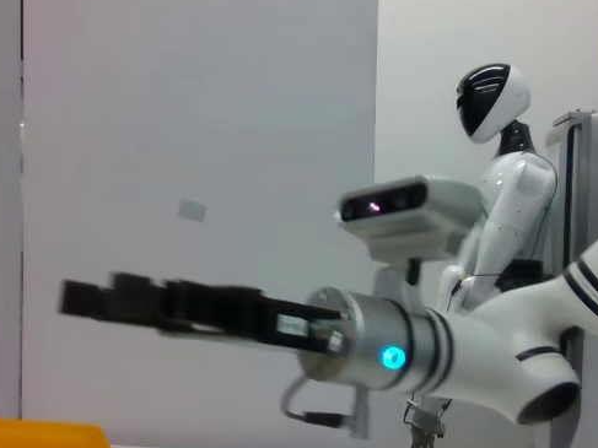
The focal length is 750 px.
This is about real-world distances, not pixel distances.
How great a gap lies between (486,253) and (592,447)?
0.57 metres

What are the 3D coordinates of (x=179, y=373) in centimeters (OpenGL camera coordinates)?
(-13.4, -16.9, -83.5)

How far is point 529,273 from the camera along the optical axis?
1.93 m

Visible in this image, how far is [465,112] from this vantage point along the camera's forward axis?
2031 mm

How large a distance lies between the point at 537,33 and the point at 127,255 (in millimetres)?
2079

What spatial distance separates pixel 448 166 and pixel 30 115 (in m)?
1.92

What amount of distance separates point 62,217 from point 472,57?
2003 mm

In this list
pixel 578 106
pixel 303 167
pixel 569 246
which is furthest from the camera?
pixel 578 106

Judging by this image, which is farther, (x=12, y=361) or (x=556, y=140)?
(x=556, y=140)

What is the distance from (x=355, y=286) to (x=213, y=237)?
166 mm

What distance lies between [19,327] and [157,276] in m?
0.18

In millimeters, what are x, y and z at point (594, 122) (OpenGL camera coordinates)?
(733, 252, -1913)

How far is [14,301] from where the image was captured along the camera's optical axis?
847 millimetres

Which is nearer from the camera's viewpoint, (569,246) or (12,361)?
(12,361)

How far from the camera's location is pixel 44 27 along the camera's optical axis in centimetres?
84.2

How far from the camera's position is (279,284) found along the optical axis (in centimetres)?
81.9

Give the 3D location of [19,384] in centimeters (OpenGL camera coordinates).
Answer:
(-32.6, -18.8, -86.0)

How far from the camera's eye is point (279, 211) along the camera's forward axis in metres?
0.82

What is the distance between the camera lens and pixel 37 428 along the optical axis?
475mm

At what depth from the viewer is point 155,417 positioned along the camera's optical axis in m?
0.84

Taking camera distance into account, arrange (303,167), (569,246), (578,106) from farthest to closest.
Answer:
1. (578,106)
2. (569,246)
3. (303,167)

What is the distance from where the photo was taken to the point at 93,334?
33.33 inches

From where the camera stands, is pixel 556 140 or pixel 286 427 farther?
pixel 556 140
